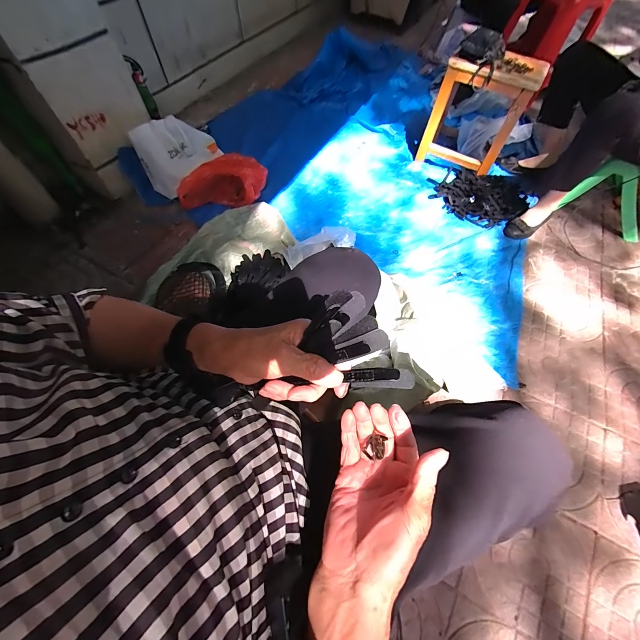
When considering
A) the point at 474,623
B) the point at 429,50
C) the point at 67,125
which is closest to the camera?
the point at 474,623

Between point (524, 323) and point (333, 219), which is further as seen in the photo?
point (333, 219)

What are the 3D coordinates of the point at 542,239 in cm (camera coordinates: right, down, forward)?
(86.2, -31.2, 110.9)

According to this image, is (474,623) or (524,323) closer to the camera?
(474,623)

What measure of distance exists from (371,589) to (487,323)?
2.910 ft

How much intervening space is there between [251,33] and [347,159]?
1.03 m

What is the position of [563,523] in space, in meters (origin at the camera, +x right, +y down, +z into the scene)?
(0.548, 0.458, 0.646)

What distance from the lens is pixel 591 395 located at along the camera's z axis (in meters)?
0.78

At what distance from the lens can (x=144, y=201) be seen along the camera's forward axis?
107.4 centimetres

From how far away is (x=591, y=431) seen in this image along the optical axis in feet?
2.41

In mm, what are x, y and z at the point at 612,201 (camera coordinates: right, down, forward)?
(1237, -503, 1213)

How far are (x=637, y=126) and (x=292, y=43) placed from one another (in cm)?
195.2

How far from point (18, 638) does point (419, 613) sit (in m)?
0.73

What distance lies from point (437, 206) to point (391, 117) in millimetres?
671

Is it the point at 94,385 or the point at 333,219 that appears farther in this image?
the point at 333,219

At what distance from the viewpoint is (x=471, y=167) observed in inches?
48.28

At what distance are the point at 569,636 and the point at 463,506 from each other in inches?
25.69

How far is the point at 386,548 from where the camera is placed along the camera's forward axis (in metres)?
0.20

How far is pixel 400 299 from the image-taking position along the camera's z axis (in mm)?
842

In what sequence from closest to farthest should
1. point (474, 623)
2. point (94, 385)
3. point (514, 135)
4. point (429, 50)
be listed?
point (94, 385)
point (474, 623)
point (514, 135)
point (429, 50)

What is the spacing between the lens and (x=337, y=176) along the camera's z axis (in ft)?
4.09

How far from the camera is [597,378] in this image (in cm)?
80.5

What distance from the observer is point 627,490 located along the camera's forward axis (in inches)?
26.38
